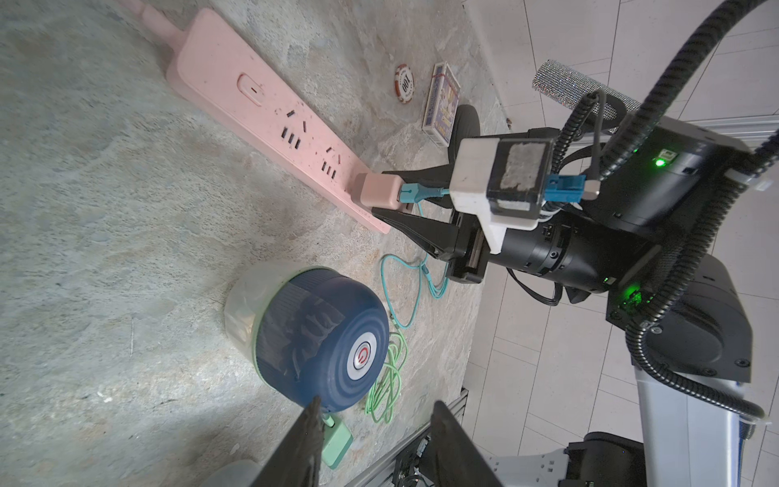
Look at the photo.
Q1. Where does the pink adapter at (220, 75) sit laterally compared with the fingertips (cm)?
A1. left: 9.7 centimetres

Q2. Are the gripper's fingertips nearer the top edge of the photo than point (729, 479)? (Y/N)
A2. Y

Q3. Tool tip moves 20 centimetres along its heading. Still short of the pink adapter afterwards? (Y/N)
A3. N

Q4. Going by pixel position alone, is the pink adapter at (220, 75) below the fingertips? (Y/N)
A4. N

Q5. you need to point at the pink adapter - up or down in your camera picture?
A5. up

